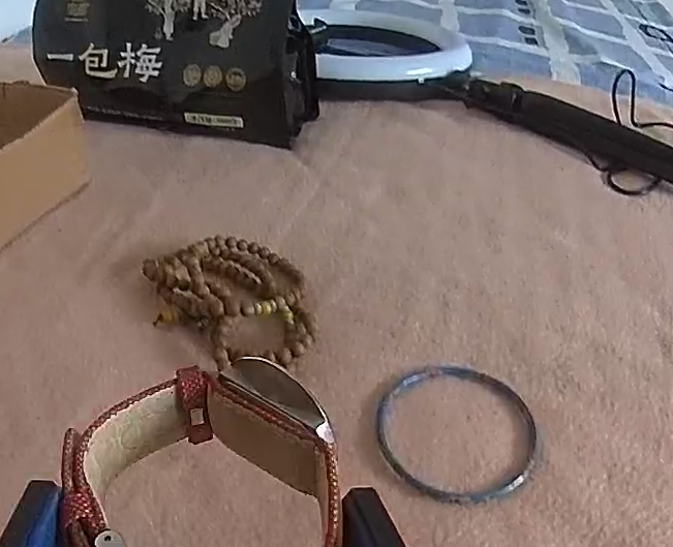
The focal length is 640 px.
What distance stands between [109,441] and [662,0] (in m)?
1.73

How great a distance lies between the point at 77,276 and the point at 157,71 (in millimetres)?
202

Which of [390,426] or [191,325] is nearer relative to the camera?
[390,426]

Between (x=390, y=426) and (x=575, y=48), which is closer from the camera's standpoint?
(x=390, y=426)

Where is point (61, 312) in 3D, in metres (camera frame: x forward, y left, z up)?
(0.306, 0.141, -0.019)

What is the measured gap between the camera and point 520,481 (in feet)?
0.79

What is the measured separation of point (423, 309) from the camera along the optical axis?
1.052ft

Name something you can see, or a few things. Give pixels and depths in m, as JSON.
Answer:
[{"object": "watch", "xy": [206, 500], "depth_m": 0.230}]

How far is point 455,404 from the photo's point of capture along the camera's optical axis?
0.27 m

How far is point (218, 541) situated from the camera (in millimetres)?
216

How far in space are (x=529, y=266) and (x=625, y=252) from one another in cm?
7.6

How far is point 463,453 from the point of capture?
0.25 m

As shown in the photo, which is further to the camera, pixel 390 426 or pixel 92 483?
pixel 390 426

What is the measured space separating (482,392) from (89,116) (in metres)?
0.40

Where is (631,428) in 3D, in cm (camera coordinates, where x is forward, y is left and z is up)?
(26.6, -13.9, -6.6)

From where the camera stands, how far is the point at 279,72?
0.42 metres

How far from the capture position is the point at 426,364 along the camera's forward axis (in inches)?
11.48

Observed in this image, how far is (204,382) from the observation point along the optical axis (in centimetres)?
13.8
